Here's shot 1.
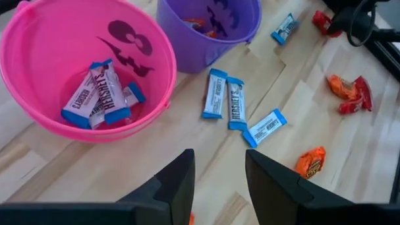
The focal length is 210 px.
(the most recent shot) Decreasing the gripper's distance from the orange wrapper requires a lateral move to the right.
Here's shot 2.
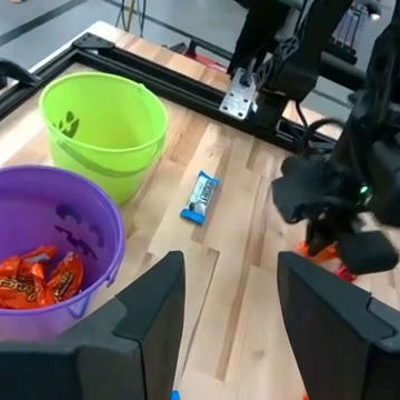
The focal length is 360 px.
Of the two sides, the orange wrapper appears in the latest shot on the left.
